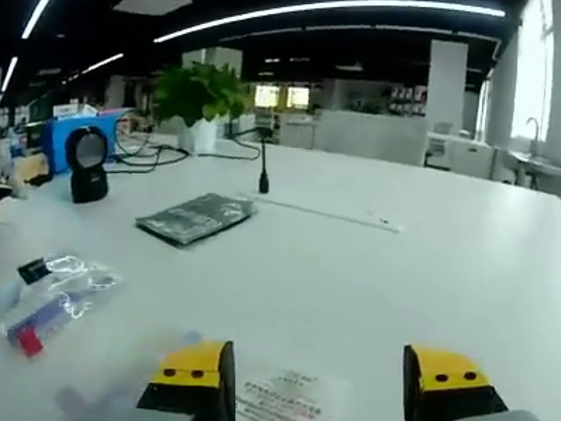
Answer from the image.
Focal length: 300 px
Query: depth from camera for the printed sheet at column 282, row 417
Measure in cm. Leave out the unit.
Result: 13.8
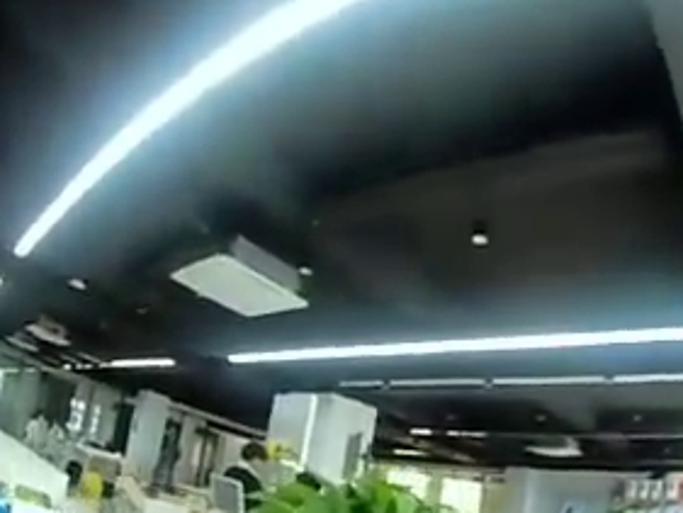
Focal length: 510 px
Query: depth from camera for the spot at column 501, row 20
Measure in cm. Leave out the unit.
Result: 193.5
